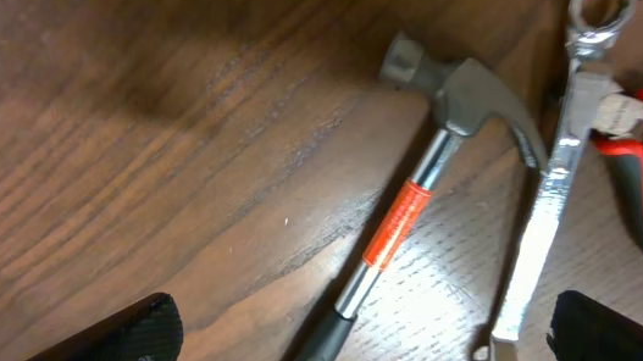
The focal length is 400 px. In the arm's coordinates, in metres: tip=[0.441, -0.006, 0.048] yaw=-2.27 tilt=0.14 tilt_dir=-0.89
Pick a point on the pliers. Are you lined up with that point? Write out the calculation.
Pliers: at (635, 116)
Going straight down, the gripper lands at: (355, 227)
Offset right in the image ≈ 0.091 m
Offset up in the image ≈ 0.044 m
Image right, in the arm's axes = (cos(yaw), sin(yaw)) = (cos(-2.27), sin(-2.27)) = (-0.644, -0.765)
Image up, in the arm's axes = (-sin(yaw), cos(yaw)) = (0.765, -0.644)
Move = offset right × image right + offset up × image up = 0.091 × (-0.644, -0.765) + 0.044 × (0.765, -0.644) = (-0.025, -0.098) m
Goal = tip + move = (0.441, -0.006) + (-0.025, -0.098) = (0.416, -0.104) m
Length of the move = √((-0.025)² + (-0.098)²) = 0.101 m
Lined up (within 0.02 m)? 0.101 ≥ 0.02, so no
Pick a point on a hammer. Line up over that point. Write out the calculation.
Hammer: at (464, 89)
Going straight down, the gripper lands at: (355, 227)
Offset right in the image ≈ 0.033 m
Offset up in the image ≈ 0.053 m
Image right, in the arm's axes = (cos(yaw), sin(yaw)) = (cos(-2.27), sin(-2.27)) = (-0.644, -0.765)
Image up, in the arm's axes = (-sin(yaw), cos(yaw)) = (0.765, -0.644)
Move = offset right × image right + offset up × image up = 0.033 × (-0.644, -0.765) + 0.053 × (0.765, -0.644) = (0.019, -0.059) m
Goal = tip + move = (0.441, -0.006) + (0.019, -0.059) = (0.460, -0.065) m
Length of the move = √(0.019² + (-0.059)²) = 0.062 m
Already lined up (within 0.02 m)? 0.062 ≥ 0.02, so no
